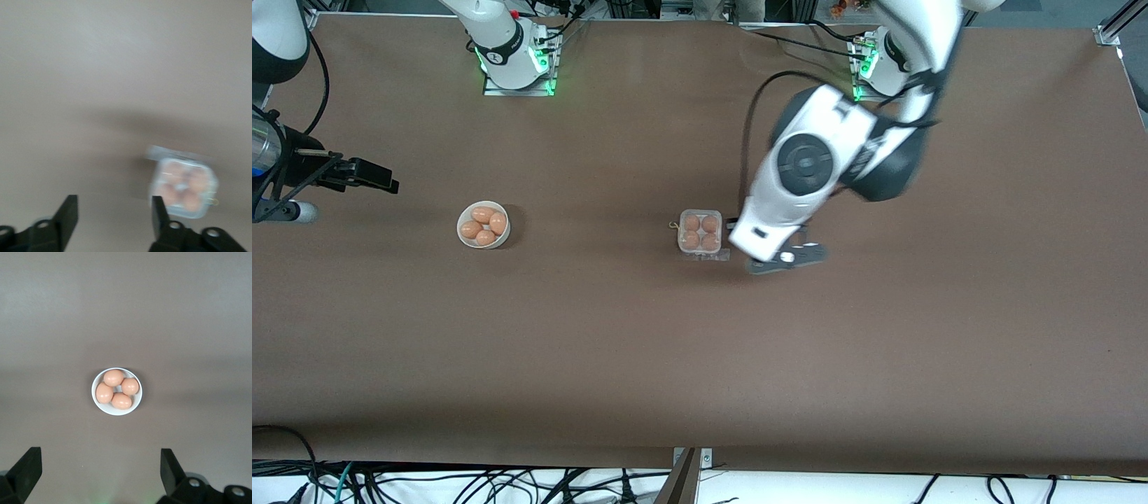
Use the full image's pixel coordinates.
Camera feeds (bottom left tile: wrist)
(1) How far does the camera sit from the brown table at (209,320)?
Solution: Approximately 47.7 centimetres
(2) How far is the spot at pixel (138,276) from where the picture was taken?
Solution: Approximately 45.3 centimetres
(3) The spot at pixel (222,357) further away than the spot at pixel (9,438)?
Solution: Nope
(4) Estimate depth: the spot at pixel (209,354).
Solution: Approximately 50.0 centimetres
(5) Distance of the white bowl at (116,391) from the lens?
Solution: Approximately 51.2 centimetres
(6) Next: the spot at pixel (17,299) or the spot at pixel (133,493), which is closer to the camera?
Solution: The spot at pixel (17,299)
